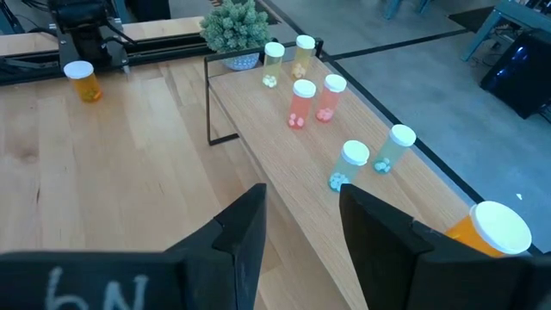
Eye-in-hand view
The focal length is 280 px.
how much do we shift the wrist sideways to center the fingers on the white cap at [502, 228]
a) right by 183mm
b) left by 183mm
a
What's the left-right separation from the fingertips to the tiny pink-red bottle at [336, 82]?
a) left by 66mm
b) right by 66mm
b
How far in the gripper's pointing direction does the tiny pink-red bottle at [336, 82] lie beyond the fingertips?
a) 131mm
b) 35mm
c) 67mm
d) 254mm
d
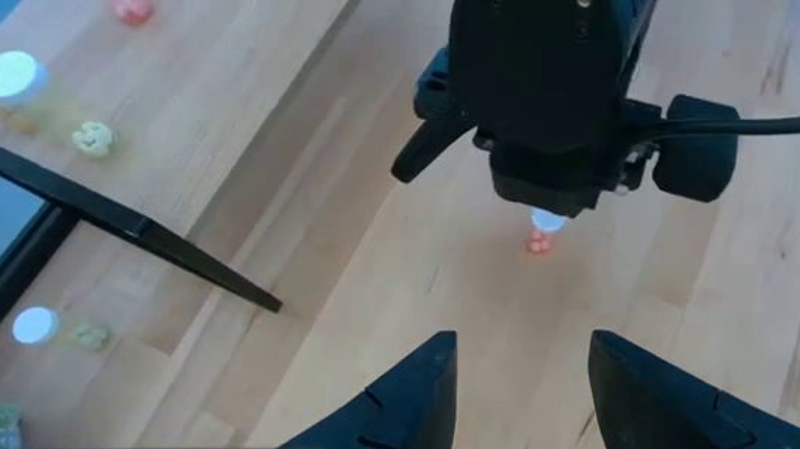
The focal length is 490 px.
how much do we shift the wrist sideways to center the fingers on the yellowish bottle at [29, 92]
a) left by 230mm
b) right by 230mm
a
How far in the gripper's pointing direction does the yellowish bottle at [29, 92] lie beyond the fingertips?
a) 156mm
b) 309mm
a
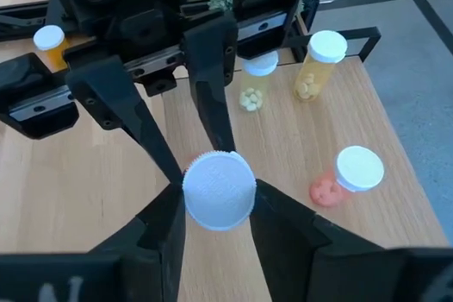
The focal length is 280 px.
how much do we shift the wrist sideways to center the fingers on the yellow bottle at [326, 53]
a) left by 89mm
b) right by 89mm
b
How far in the gripper's pointing direction does the medicine bottle at [259, 66] lie beyond the fingertips?
a) 114mm
b) 312mm
c) 516mm
d) 188mm
a
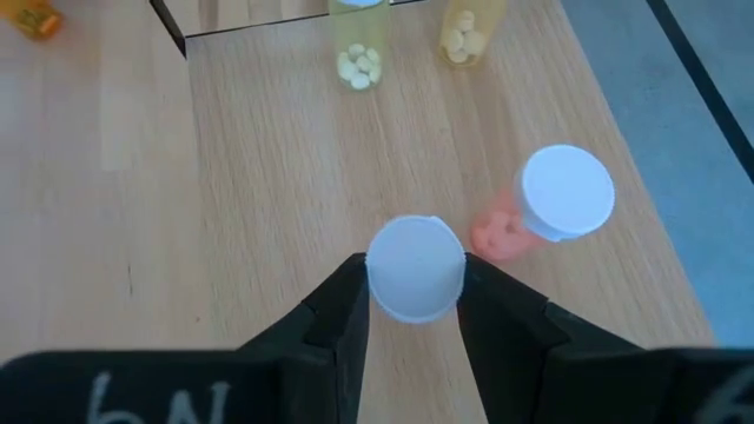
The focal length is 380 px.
how much do we shift the wrist sideways to center the fingers on the yellow bottle at [473, 39]
a) left by 35mm
b) right by 35mm
b
How far in the gripper's pointing direction does the yellow bottle at [473, 39] lie beyond the fingertips?
a) 326mm
b) 216mm
c) 95mm
d) 143mm
c
